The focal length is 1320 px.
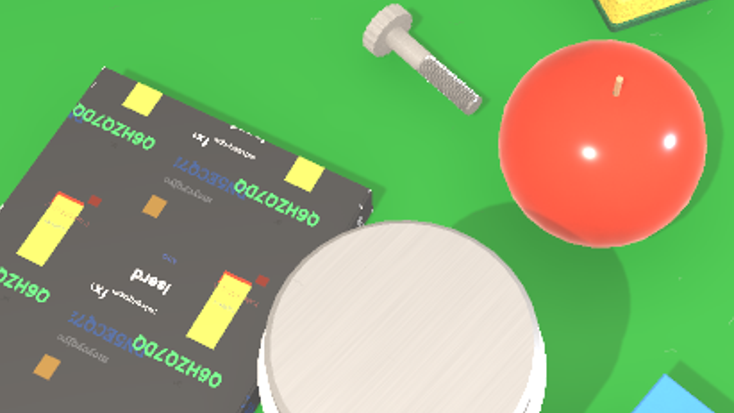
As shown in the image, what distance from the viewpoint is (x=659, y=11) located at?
1.947ft

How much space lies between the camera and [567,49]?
51.6 centimetres

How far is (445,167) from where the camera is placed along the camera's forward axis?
566 millimetres

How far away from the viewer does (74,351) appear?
1.682ft

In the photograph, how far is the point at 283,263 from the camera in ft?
1.728

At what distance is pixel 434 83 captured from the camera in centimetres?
57.1

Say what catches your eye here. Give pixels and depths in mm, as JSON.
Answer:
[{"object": "book", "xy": [102, 337], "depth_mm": 515}, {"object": "bolt", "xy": [417, 56], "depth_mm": 572}]

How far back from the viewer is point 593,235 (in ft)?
1.661
